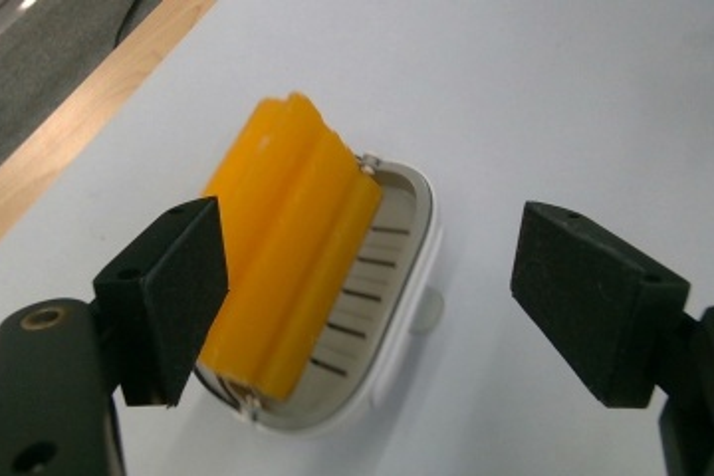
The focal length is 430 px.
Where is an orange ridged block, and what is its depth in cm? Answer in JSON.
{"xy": [292, 189], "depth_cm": 18.6}
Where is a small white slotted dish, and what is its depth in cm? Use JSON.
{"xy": [389, 302], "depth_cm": 18.5}
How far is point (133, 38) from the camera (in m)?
0.337
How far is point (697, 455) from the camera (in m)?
0.065
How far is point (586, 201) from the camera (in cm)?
23.9
